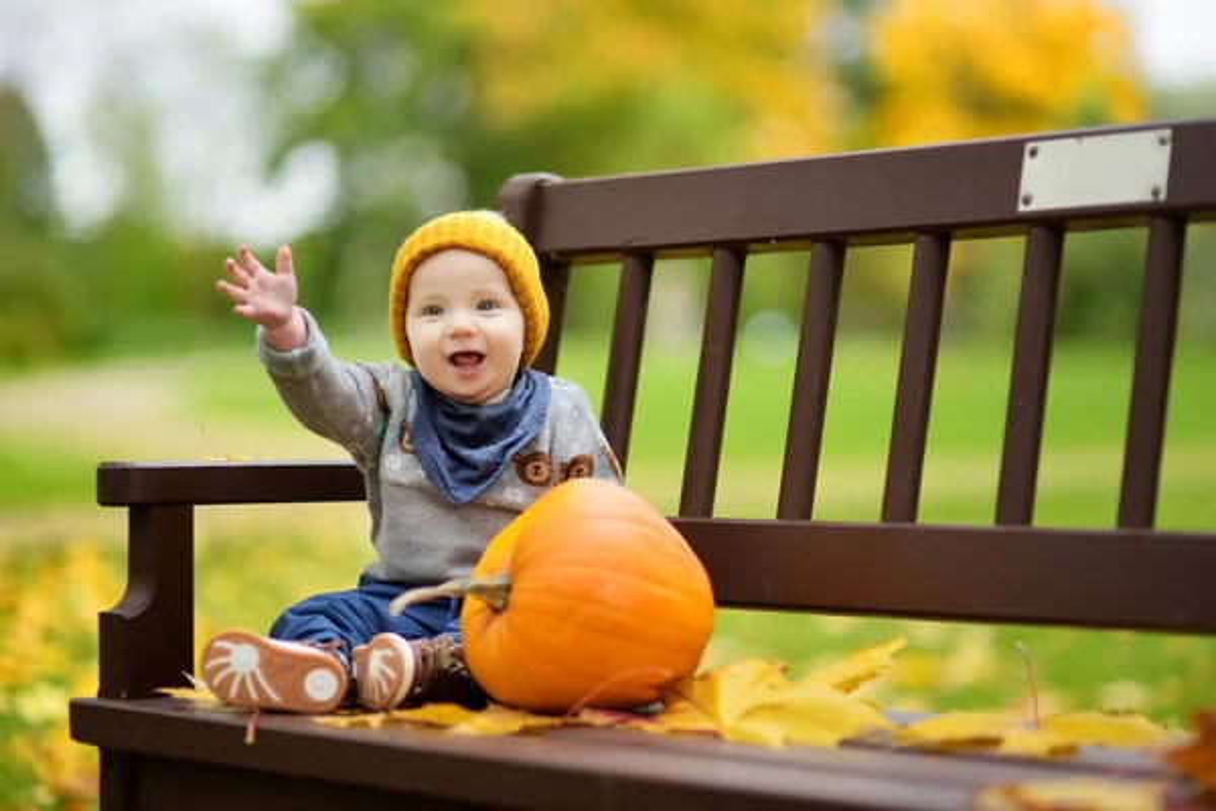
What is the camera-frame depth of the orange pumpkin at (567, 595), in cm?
262.2
